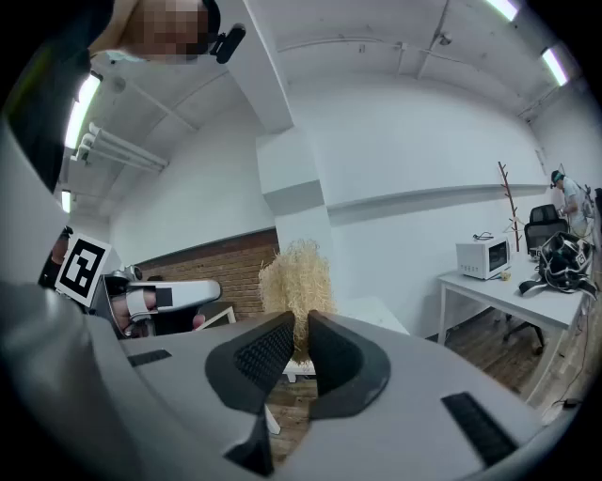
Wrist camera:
The scrubber — depth? Report lengths in centimetres.
Answer:
11 cm
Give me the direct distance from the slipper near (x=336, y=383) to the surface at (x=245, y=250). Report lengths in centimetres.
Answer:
Slipper not found
how far away is the surface at (x=235, y=187) from the camera in this shot
Report lengths in centimetres.
Answer:
118 cm
Ranking the surface at (x=383, y=284) and the surface at (x=181, y=193) by distance from the camera, which comes out farther?
Answer:
The surface at (x=181, y=193)
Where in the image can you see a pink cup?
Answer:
Not in this picture
